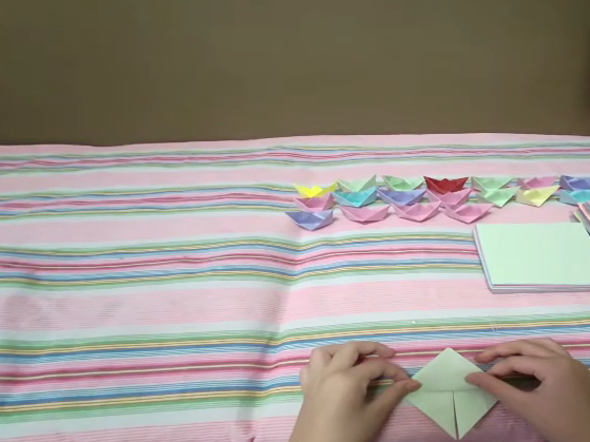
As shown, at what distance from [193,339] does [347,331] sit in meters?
0.149

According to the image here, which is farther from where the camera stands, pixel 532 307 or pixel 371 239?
pixel 371 239

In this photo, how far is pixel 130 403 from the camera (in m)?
0.310

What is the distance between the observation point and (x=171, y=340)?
0.359 meters

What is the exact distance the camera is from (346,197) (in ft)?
1.700

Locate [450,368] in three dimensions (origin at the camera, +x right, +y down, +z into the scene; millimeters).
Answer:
(129, 168, 247)

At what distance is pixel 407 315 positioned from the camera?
315mm

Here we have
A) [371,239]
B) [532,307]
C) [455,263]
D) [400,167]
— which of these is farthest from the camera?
[400,167]

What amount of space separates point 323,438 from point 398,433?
0.084m

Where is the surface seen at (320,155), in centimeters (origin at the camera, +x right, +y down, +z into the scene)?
(5.3, -15.5, 67.8)

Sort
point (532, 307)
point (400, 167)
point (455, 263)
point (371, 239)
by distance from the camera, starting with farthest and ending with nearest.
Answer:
1. point (400, 167)
2. point (371, 239)
3. point (455, 263)
4. point (532, 307)

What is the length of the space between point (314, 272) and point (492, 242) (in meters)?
0.225

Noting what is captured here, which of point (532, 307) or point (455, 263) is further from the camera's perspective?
point (455, 263)

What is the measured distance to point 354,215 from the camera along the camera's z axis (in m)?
0.475

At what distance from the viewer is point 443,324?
0.298 metres

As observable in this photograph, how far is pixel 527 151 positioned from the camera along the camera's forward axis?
58.4cm

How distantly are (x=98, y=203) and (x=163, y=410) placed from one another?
1.459 ft

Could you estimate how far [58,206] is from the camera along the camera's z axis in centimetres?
64.9

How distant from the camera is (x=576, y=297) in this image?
27.8 centimetres

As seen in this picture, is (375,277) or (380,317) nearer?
(380,317)

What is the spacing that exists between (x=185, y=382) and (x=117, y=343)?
89 millimetres

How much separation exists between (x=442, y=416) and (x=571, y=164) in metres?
0.577

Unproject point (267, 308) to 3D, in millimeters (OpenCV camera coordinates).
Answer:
(-30, 126, 379)
